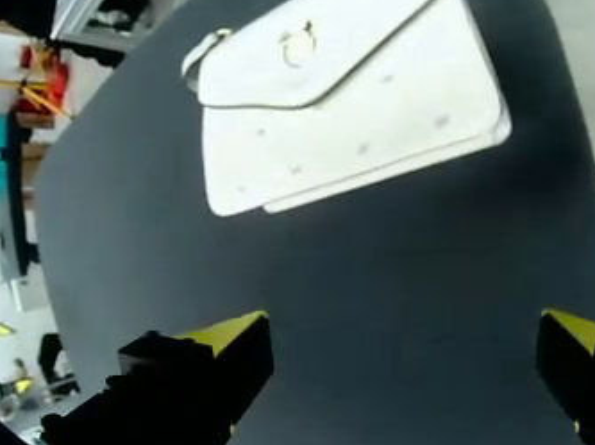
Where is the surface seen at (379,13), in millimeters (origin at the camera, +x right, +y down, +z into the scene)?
(39, -111, 176)

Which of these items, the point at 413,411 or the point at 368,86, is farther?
the point at 413,411

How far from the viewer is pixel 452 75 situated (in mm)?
160

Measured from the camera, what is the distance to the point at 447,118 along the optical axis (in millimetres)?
164

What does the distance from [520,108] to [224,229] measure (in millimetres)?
272

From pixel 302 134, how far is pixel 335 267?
11.2 centimetres

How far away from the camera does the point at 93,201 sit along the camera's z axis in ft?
1.85

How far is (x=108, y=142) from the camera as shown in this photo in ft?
1.68

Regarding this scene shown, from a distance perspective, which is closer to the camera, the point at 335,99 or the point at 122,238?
the point at 335,99

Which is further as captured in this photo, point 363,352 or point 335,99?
point 363,352

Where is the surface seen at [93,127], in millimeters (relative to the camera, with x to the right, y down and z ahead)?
(-348, -138, 552)

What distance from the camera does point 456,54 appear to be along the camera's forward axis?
15.7cm

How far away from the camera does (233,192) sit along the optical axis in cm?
24.7

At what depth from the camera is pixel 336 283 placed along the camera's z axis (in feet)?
0.94

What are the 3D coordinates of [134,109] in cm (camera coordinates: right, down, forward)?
(-22.2, -13.6, 45.4)

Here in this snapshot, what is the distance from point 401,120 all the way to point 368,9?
66 millimetres

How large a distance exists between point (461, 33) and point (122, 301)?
0.56m

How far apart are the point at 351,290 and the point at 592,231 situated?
0.566ft

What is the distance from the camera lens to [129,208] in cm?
47.8

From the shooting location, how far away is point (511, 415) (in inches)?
8.37

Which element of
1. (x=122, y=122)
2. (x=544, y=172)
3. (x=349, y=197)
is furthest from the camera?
(x=122, y=122)

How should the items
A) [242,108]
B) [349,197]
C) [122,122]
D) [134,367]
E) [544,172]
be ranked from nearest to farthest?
[134,367] < [544,172] < [242,108] < [349,197] < [122,122]

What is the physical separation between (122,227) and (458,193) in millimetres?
450
